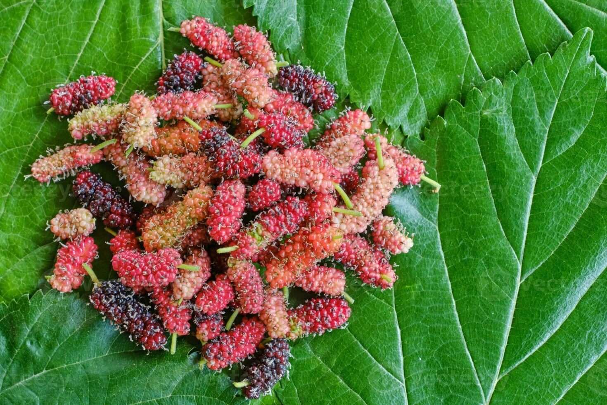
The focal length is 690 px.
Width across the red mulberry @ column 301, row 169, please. 1.2 cm
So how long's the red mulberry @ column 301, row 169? 2.5 cm
